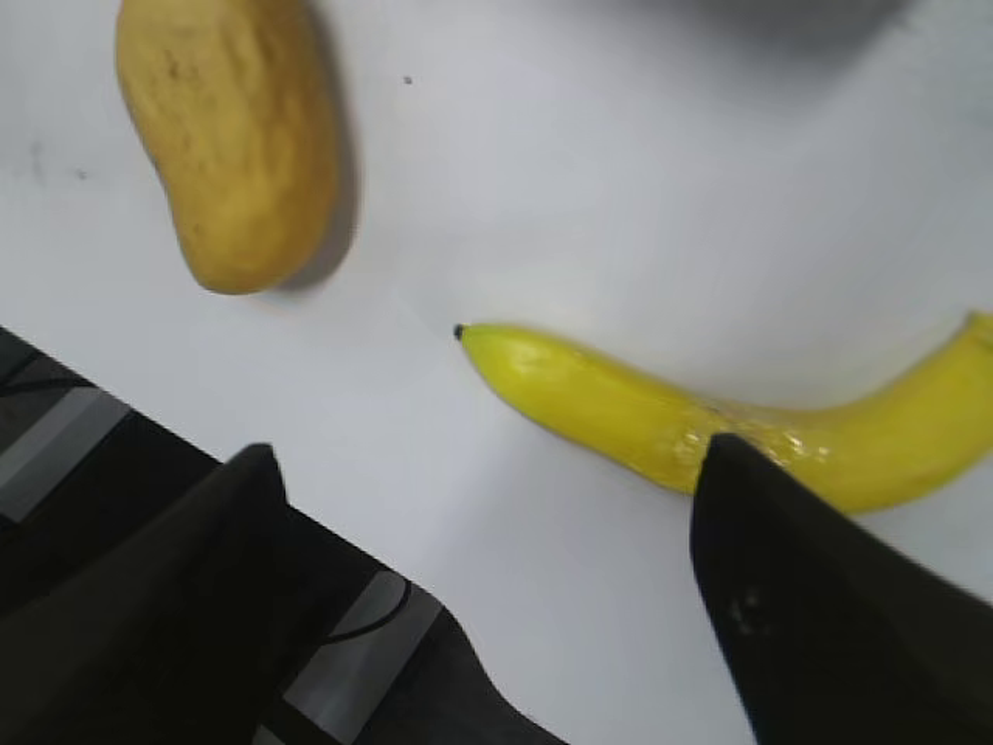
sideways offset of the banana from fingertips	Right 12.4 centimetres
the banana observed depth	24.5 centimetres
